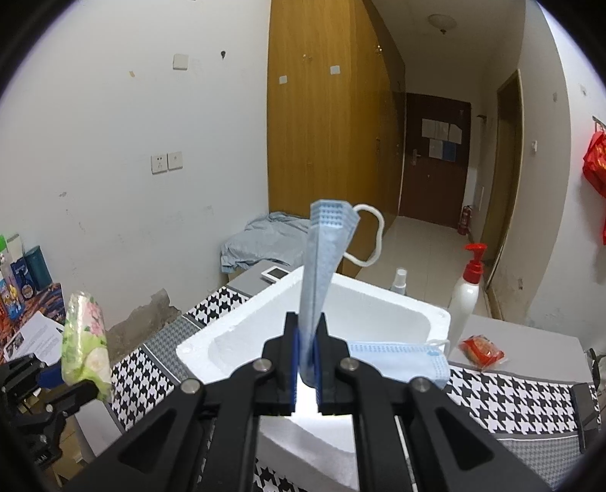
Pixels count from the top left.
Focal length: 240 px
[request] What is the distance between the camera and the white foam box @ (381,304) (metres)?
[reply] Around 0.201 metres.
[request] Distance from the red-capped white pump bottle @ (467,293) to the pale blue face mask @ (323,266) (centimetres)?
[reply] Around 24.7 centimetres, point to point.
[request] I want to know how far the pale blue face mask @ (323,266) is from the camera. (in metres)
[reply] The depth is 0.098 metres.
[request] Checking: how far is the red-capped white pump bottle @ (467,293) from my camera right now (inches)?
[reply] It's 9.4 inches away.
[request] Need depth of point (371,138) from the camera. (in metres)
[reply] 1.481 metres, roughly.
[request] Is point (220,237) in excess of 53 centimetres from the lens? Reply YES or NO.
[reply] YES
